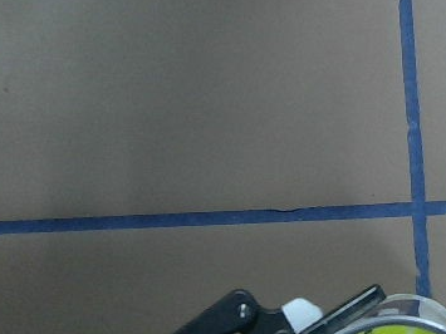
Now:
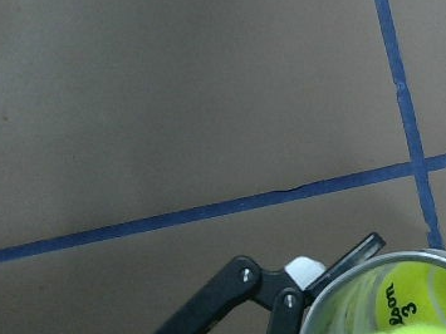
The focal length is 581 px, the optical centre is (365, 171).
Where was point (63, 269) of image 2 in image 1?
[39, 253]
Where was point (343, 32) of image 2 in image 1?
[364, 62]
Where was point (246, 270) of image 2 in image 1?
[243, 305]
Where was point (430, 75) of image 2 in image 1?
[443, 120]
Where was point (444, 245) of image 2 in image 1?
[431, 292]
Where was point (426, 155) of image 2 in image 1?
[427, 198]
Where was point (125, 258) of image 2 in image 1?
[105, 252]
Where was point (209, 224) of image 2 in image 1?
[197, 231]
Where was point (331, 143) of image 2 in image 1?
[334, 171]
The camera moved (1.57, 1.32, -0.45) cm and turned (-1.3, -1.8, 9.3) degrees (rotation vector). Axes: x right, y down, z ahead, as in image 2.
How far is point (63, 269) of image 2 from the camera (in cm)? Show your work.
Match in image 1: (39, 253)
Lens distortion: small
With the camera's turn undone = (39, 253) rotated by (1.3, 1.8, -9.3) degrees = (80, 287)
Shift in y = 287 − 269 = 18 px
Pixels from centre = 287 − 171 = 116 px
Depth = (focal length × move down − pixels from centre × move ahead) ÷ shift = (581 × 1.32 − 116 × (-0.45)) ÷ 18 = (766.92 − (-52.2)) ÷ 18 = 819.12 ÷ 18 = 45.5 cm
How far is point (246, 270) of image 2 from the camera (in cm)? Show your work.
Match in image 1: (243, 305)
Lens distortion: small
With the camera's turn undone = (243, 305) rotated by (1.3, 1.8, -9.3) degrees = (284, 307)
Shift in x = 284 − 246 = 38 px
Pixels from centre = 284 − 365 = -81 px
Depth = (focal length × move right − pixels from centre × move ahead) ÷ shift = (581 × 1.57 − (-81) × (-0.45)) ÷ 38 = (912.17 − 36.45) ÷ 38 = 875.72 ÷ 38 = 23.0 cm
